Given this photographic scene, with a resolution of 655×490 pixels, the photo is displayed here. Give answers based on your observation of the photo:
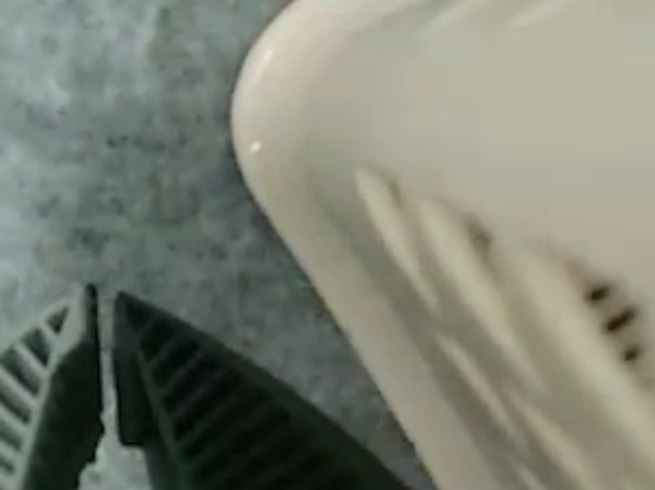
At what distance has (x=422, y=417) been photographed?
0.14 m

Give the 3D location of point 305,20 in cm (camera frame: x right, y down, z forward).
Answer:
(-0.3, -2.9, 12.7)

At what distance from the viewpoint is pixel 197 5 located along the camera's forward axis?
12.5 centimetres

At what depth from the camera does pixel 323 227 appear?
0.433ft

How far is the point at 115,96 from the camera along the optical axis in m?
0.12

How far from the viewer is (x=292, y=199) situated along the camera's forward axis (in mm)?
130

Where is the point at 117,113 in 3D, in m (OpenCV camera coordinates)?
(-0.027, -0.017, 0.124)

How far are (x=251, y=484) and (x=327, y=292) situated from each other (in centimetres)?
4.3

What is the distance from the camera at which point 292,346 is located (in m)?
0.14

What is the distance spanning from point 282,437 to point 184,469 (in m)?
0.01

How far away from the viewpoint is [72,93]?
12.3 centimetres

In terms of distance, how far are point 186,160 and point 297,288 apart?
0.02m

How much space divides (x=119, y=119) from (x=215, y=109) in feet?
0.04

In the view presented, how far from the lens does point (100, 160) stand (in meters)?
0.12

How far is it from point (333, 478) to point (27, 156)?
58 millimetres

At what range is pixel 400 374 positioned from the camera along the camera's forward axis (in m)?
0.14

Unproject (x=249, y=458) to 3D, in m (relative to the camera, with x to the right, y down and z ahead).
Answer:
(-0.008, 0.021, 0.099)

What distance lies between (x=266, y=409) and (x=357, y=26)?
0.05 meters
